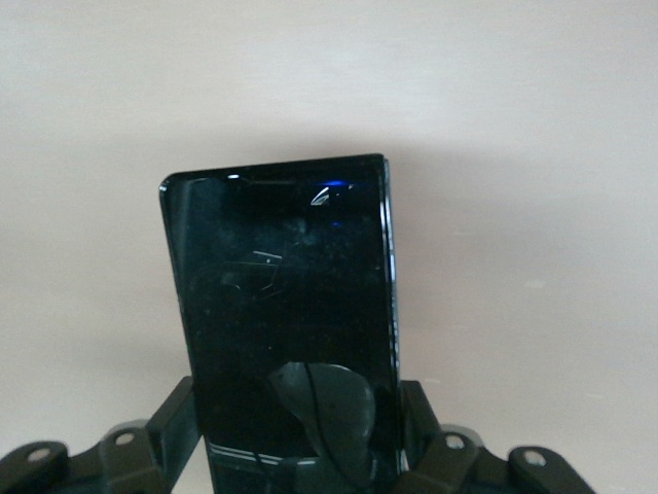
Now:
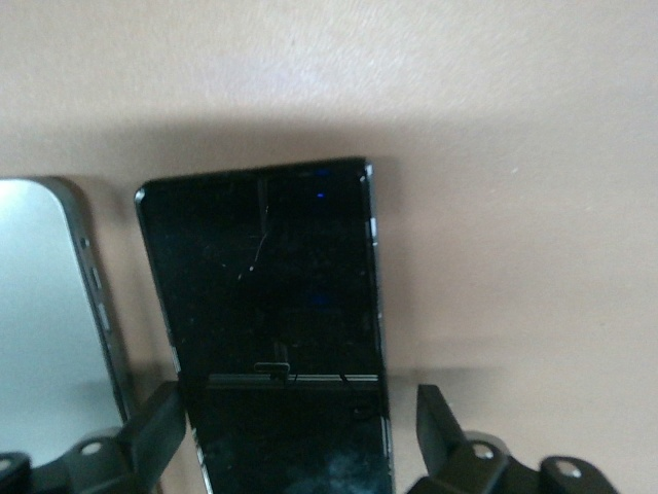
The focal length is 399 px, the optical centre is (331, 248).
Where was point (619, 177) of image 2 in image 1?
[167, 274]
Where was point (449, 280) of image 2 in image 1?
[92, 304]
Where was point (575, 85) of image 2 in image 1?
[140, 229]
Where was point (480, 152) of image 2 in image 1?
[101, 249]
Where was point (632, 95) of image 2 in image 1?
hidden
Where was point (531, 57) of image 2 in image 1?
[119, 213]
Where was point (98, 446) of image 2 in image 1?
on the gripper
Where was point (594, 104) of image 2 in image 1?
[150, 239]
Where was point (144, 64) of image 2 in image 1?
out of view
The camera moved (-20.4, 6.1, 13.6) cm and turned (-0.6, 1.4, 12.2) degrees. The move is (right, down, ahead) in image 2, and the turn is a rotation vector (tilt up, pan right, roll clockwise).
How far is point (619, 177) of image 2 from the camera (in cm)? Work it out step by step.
In image 1: (167, 274)
Lens distortion: small
Corrected for the turn = (167, 274) rotated by (0.6, -1.4, -12.2) degrees = (165, 305)
Parallax in x = 165 - 619 = -454 px
Pixels from centre = 165 - 331 = -166 px
Depth = (focal length × move right - pixels from centre × move ahead) / parallax = (399 × (-20.4) - (-166) × 13.6) / (-454) = (-8139.6 - (-2257.6)) / (-454) = -5882 / (-454) = 13.0 cm
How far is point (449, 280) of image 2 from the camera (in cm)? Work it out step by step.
In image 1: (92, 304)
Lens distortion: small
Corrected for the turn = (92, 304) rotated by (0.6, -1.4, -12.2) degrees = (96, 351)
Parallax in x = 96 - 449 = -353 px
Pixels from centre = 96 - 331 = -235 px
Depth = (focal length × move right - pixels from centre × move ahead) / parallax = (399 × (-20.4) - (-235) × 13.6) / (-353) = (-8139.6 - (-3196)) / (-353) = -4943.6 / (-353) = 14.0 cm
